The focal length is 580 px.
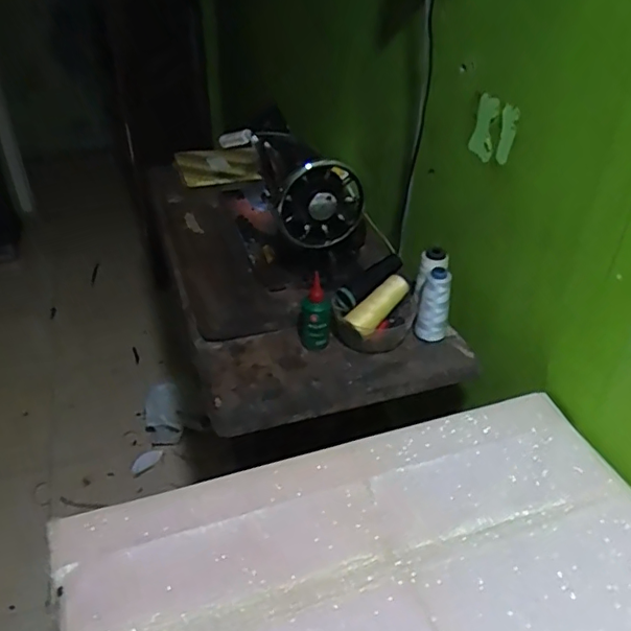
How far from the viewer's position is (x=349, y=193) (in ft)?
2.728

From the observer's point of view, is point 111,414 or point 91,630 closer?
point 91,630

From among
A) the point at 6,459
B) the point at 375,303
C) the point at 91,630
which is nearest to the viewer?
the point at 91,630

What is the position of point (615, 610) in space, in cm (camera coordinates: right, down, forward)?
(27.9, 27.4, 54.4)

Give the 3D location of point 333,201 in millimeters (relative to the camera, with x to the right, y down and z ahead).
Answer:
(26, -163, 834)

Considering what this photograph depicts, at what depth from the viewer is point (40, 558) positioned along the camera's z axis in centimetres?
134.2

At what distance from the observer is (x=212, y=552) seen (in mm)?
588

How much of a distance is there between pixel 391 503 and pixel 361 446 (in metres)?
0.077

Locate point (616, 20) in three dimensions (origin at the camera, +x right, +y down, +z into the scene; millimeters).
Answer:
(290, -284, 563)

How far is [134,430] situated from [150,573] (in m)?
1.100

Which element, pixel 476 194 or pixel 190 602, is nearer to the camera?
pixel 190 602

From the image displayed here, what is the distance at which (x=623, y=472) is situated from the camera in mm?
659

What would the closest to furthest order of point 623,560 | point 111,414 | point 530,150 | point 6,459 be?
point 623,560
point 530,150
point 6,459
point 111,414

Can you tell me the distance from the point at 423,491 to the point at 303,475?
0.134 metres

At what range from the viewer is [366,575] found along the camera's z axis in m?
0.576

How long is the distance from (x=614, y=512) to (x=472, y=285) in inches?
14.95

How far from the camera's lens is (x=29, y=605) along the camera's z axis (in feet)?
4.081

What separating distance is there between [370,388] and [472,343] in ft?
0.603

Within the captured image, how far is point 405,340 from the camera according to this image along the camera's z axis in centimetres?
85.5

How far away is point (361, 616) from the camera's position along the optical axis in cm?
54.6

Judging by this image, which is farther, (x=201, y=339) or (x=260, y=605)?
(x=201, y=339)

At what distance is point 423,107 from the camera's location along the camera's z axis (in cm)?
85.6

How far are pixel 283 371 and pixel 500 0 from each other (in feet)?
1.798
